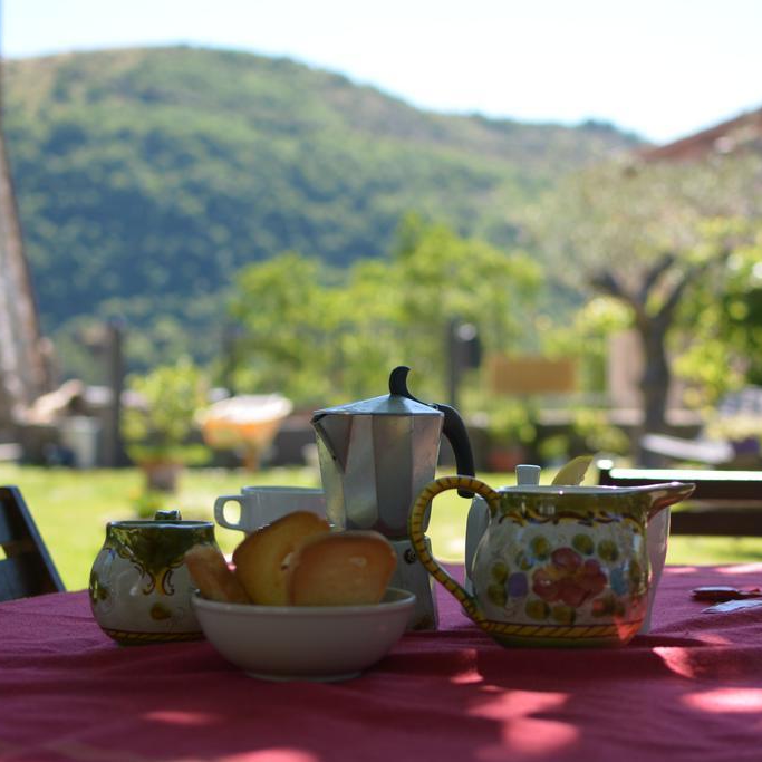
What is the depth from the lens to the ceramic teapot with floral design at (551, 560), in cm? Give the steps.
Opposite edges: (422, 489), (690, 496)
Actual size across the view ≈ 27.6 cm
Size in the image = √((690 − 422)² + (496 − 489)²) = 268 px
Focal length ≈ 1260 px
Depth = focal length × actual size / size in the image = 1260 × 27.6 / 268 = 129.8 cm
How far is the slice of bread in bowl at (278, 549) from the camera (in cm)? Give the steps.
Opposite edges: (303, 510), (250, 602)
Actual size across the view ≈ 10.5 cm
Size in the image = √((303 − 250)² + (602 − 510)²) = 106 px
Depth = focal length × actual size / size in the image = 1260 × 10.5 / 106 = 124.8 cm
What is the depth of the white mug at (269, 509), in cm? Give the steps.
Opposite edges: (214, 517), (323, 494)
Actual size across the view ≈ 14.1 cm
Size in the image = √((323 − 214)² + (517 − 494)²) = 111 px
Depth = focal length × actual size / size in the image = 1260 × 14.1 / 111 = 160.1 cm
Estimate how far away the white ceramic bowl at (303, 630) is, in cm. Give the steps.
Opposite edges: (198, 620), (414, 612)
Actual size across the view ≈ 20.4 cm
Size in the image = √((414 − 198)² + (620 − 612)²) = 216 px
Depth = focal length × actual size / size in the image = 1260 × 20.4 / 216 = 119.0 cm
